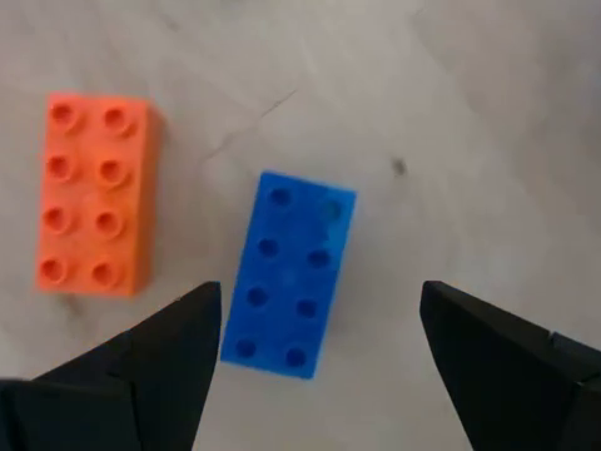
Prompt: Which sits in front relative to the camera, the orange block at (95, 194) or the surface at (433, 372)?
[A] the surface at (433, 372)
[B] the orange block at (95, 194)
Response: [B] the orange block at (95, 194)

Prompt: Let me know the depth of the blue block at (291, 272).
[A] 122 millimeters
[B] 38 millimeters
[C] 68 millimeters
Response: [A] 122 millimeters

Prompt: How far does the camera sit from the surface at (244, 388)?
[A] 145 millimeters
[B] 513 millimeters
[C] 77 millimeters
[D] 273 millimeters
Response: [A] 145 millimeters

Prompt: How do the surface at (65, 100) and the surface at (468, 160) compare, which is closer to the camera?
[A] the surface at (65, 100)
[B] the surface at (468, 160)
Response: [A] the surface at (65, 100)

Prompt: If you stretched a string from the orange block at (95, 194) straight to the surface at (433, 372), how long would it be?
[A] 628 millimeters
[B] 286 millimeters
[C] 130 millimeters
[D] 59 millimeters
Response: [C] 130 millimeters

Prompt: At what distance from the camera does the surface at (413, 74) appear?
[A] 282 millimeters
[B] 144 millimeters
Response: [B] 144 millimeters

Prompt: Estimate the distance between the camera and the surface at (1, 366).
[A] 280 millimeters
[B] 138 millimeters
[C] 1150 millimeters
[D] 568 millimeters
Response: [B] 138 millimeters

